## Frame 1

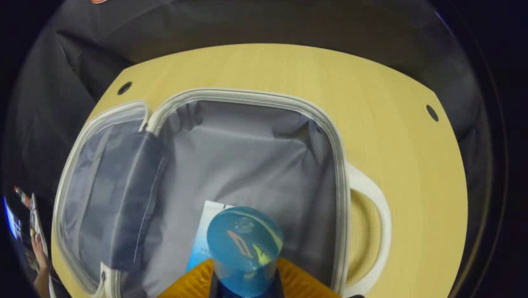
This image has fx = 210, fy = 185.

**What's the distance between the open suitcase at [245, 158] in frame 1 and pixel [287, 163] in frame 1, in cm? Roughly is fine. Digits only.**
6

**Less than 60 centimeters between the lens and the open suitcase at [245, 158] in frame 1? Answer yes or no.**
yes

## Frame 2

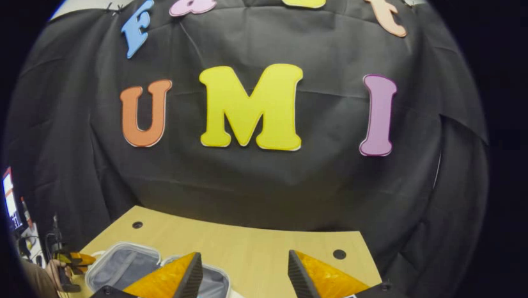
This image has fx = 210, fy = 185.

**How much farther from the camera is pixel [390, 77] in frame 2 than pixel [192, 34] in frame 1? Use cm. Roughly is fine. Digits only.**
14

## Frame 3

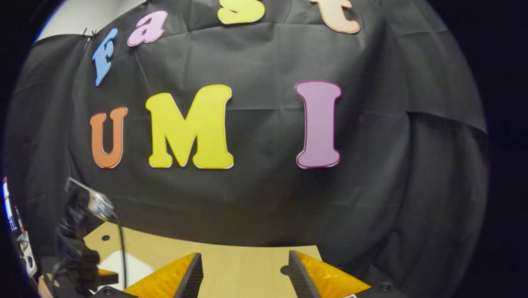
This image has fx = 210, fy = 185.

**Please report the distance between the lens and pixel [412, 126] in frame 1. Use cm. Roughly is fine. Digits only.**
36

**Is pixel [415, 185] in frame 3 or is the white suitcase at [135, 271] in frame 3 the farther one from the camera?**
pixel [415, 185] in frame 3

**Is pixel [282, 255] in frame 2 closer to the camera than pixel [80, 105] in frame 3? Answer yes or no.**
yes

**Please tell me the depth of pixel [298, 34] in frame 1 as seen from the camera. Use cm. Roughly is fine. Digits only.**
51

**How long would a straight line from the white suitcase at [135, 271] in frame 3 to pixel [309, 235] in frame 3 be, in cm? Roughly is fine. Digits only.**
69

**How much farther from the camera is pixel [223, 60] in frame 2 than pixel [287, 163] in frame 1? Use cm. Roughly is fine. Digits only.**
40

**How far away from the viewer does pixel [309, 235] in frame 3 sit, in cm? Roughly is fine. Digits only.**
75

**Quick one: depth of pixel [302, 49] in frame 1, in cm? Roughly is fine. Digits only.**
50

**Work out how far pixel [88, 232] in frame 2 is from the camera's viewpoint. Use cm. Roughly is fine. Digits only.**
71

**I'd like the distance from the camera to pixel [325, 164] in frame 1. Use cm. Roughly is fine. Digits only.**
24

